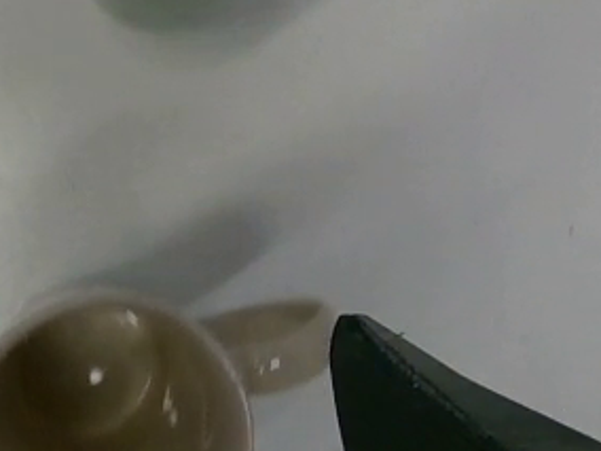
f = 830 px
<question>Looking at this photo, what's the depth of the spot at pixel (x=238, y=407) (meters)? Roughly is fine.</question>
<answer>About 0.26 m.</answer>
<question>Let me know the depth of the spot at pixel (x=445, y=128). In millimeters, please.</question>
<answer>About 426 mm.</answer>
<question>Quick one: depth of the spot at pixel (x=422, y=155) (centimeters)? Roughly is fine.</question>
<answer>About 42 cm.</answer>
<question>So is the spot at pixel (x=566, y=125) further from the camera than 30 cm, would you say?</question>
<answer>Yes.</answer>
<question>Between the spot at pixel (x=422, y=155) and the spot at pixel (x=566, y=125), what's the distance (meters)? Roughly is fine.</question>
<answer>About 0.08 m.</answer>
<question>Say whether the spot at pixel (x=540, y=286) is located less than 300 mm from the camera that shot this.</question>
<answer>No.</answer>
